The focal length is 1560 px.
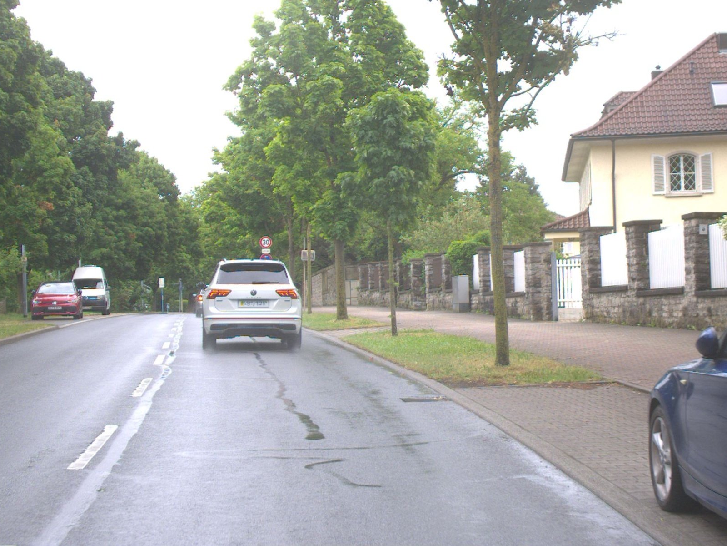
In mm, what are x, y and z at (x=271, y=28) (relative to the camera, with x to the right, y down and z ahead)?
(-2384, -6265, 40176)

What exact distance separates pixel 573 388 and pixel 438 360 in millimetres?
5121

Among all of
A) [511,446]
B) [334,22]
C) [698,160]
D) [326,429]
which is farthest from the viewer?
[698,160]

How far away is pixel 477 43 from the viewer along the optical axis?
66.6ft

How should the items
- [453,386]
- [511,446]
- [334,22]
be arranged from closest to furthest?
[511,446]
[453,386]
[334,22]

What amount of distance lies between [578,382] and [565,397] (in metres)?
1.17

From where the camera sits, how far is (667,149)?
195ft

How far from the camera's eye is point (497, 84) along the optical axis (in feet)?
65.5

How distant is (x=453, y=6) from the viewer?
19463 mm

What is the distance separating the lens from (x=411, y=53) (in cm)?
4127

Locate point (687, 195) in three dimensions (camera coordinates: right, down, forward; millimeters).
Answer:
(12320, -2934, 59256)

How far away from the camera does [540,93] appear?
19636 millimetres

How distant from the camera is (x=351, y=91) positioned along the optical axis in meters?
38.4

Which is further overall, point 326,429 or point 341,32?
point 341,32

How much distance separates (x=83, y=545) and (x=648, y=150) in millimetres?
52870

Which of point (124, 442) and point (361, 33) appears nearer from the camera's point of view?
point (124, 442)

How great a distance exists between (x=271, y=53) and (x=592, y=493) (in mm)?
30733

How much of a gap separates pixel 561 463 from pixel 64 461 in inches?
145

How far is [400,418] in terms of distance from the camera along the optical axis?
14861mm

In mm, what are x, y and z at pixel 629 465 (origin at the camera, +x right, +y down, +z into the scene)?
(1930, 1385, 11287)

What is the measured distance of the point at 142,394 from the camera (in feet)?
57.3

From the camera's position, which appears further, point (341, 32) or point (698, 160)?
point (698, 160)

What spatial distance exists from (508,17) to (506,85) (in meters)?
0.92
